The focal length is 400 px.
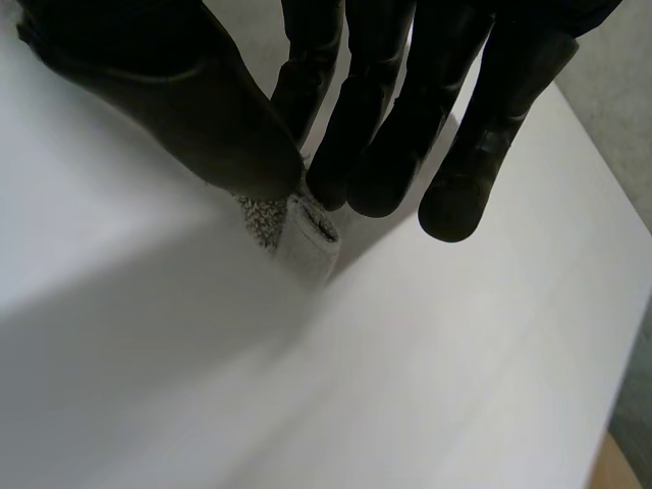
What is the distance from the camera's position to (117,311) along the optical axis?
18.8 cm

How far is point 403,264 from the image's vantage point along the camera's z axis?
0.308 meters

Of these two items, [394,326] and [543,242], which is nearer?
[394,326]

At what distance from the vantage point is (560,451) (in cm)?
34.7

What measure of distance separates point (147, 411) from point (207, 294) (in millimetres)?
61

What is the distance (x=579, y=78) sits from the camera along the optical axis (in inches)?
24.77

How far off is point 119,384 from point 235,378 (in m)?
0.056

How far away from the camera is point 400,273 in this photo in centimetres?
30.2

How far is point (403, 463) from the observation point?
0.255 m

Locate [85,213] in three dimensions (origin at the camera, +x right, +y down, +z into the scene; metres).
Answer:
(-0.114, -0.013, 0.192)

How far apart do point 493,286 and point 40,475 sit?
339 millimetres

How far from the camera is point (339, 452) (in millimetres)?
232

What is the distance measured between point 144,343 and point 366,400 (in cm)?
13.8

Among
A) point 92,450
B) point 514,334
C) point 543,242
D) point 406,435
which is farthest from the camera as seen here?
point 543,242

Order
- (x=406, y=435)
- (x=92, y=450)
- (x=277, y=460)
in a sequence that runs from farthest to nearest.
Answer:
(x=406, y=435)
(x=277, y=460)
(x=92, y=450)

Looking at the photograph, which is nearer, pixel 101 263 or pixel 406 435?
pixel 101 263

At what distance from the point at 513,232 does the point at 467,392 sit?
0.187 meters

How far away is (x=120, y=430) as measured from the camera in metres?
0.177

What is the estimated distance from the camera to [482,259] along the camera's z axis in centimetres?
36.7

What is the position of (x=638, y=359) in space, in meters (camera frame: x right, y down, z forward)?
(0.576, 0.215, 0.725)

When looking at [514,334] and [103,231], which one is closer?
[103,231]

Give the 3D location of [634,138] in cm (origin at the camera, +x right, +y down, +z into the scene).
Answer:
(48.0, -15.9, 61.2)

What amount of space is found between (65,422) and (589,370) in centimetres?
46.0
